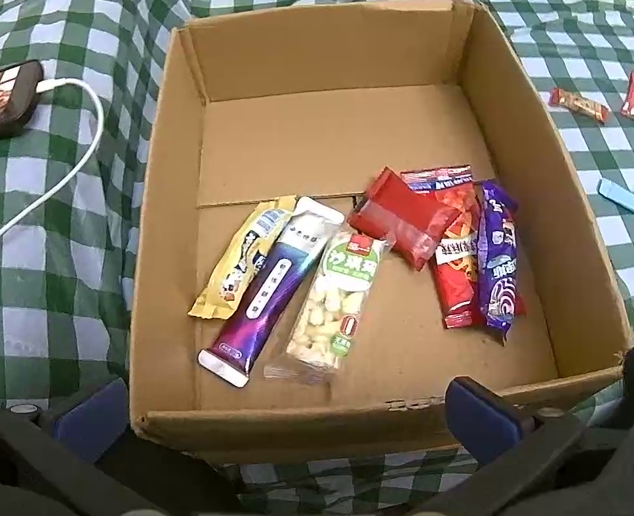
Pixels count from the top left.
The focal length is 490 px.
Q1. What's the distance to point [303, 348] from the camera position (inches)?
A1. I'd say 12.3 inches.

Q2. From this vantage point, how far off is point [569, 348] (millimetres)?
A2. That's 299 millimetres.

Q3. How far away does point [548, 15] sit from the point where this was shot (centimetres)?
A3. Estimated at 55.5 centimetres.

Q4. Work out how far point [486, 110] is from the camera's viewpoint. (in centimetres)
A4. It's roughly 41.1 centimetres from the lens.

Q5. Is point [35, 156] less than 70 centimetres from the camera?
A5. Yep

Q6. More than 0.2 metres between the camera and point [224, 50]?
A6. Yep

